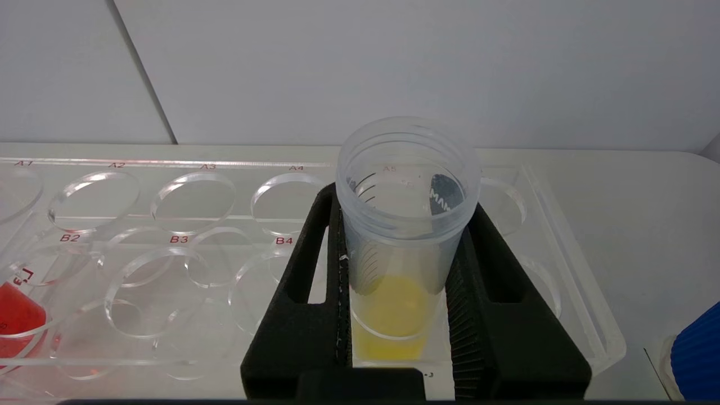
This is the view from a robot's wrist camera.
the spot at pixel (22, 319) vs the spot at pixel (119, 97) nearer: spot at pixel (22, 319)
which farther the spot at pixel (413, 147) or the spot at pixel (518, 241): spot at pixel (518, 241)
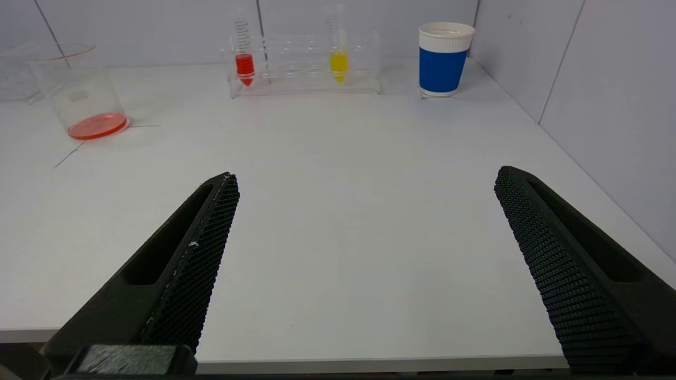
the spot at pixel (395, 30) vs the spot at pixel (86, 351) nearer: spot at pixel (86, 351)
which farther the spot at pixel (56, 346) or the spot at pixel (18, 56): spot at pixel (18, 56)
